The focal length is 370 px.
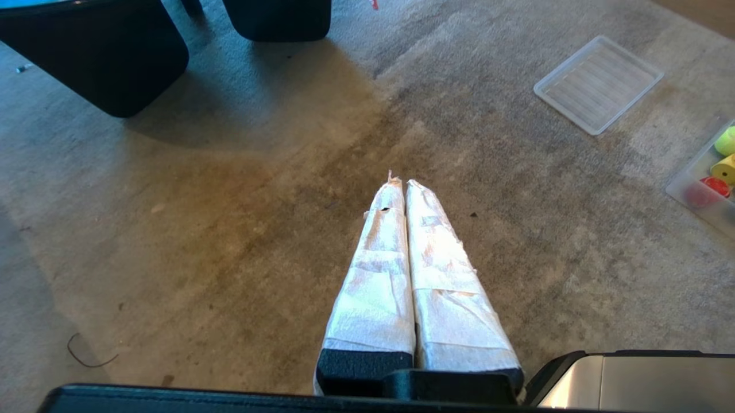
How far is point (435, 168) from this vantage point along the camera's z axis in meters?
0.784

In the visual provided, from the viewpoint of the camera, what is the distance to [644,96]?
85.1 centimetres

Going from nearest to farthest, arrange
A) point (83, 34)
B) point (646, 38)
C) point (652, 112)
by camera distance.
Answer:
point (83, 34), point (652, 112), point (646, 38)

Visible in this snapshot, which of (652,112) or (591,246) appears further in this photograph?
(652,112)

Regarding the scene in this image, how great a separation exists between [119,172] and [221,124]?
0.787 ft

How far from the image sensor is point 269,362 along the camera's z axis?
24.99 inches

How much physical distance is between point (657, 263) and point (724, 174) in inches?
9.51

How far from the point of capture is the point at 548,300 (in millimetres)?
666

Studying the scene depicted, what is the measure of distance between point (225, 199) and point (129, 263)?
0.708 ft

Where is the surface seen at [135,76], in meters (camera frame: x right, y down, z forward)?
(-0.503, -0.295, 0.794)

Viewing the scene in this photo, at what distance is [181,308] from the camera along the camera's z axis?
0.677 metres

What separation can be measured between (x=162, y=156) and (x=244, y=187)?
0.695 ft

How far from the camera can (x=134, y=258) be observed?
719 millimetres

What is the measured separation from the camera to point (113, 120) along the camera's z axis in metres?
0.860

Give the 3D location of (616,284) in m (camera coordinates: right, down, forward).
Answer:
(0.456, 0.134, 0.675)

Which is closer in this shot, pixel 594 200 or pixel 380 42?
pixel 594 200

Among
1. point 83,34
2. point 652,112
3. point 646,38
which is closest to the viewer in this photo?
point 83,34

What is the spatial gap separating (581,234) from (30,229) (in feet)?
3.620

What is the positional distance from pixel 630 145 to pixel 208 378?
0.960 metres

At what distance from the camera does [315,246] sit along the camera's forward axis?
28.30 inches

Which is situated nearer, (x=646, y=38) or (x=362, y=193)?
(x=362, y=193)

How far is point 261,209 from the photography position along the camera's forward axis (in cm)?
75.4

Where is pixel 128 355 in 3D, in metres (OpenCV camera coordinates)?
(-0.421, 0.252, 0.646)
